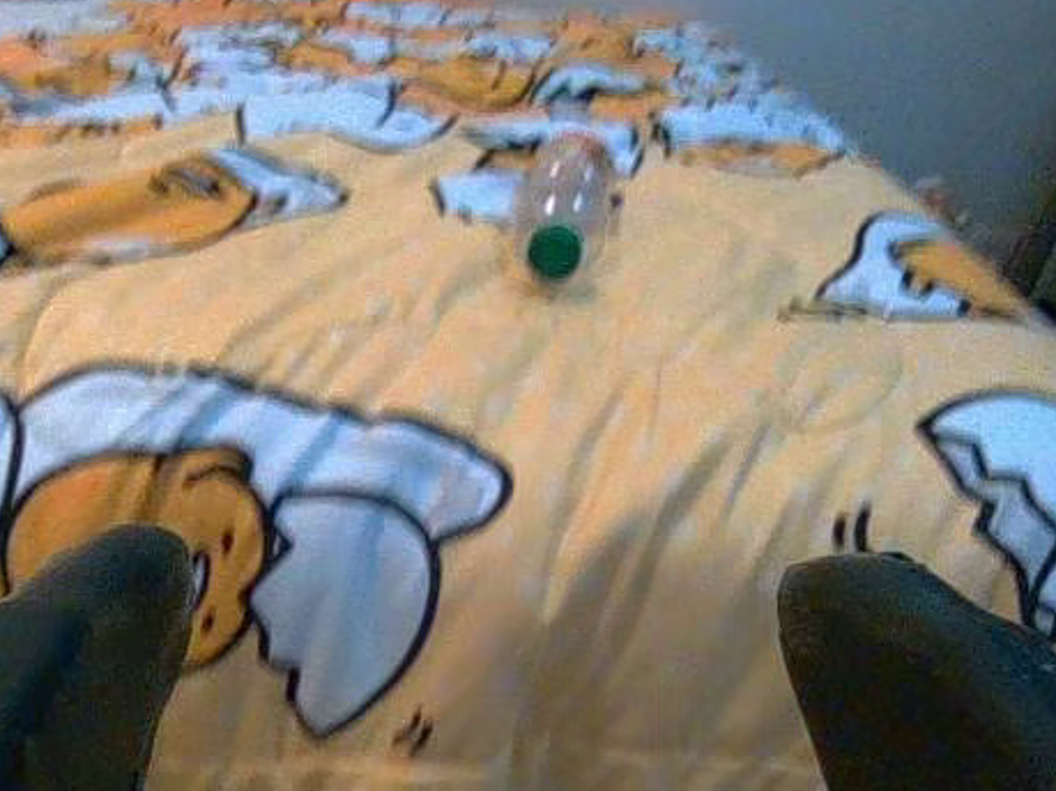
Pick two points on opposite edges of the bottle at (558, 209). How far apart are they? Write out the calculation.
Actual size ≈ 5.8 cm
Edges: (515, 200), (609, 221)
Size in pixels = √((609 − 515)² + (221 − 200)²) = 96 px
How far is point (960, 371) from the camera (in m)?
0.451
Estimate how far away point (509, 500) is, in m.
0.404
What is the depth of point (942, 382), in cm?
44.4
